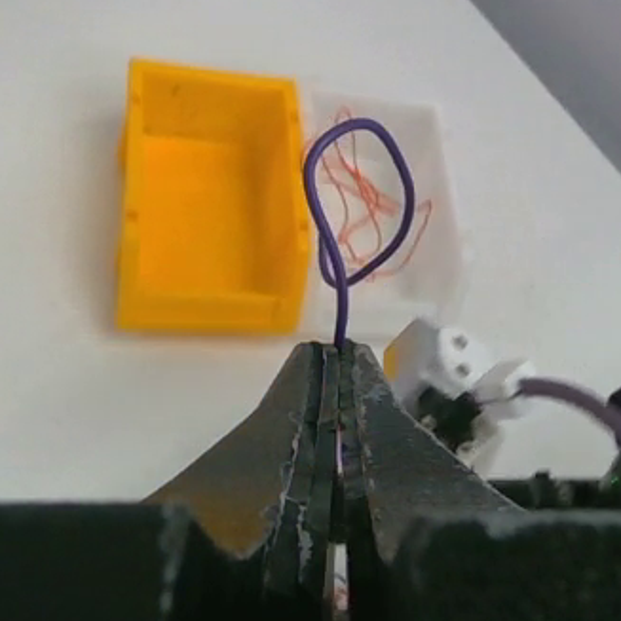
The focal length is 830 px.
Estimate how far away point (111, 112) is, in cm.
63.3
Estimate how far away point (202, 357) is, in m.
0.571
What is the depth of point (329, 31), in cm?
74.2
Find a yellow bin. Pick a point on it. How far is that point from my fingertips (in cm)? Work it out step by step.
Where the fingertips would meet: pixel (331, 366), depth ≈ 14.9 cm
Yellow bin: pixel (211, 147), depth ≈ 64.2 cm
Ahead = object depth − fingertip depth = 64.2 − 14.9 = 49.3 cm
Right of the fingertips ≈ -9.8 cm
Down from the fingertips ≈ -11.0 cm
Straight-line distance = √(ahead² + right² + down²) = √(49.3² + (-9.8)² + (-11.0)²) = 51.5 cm
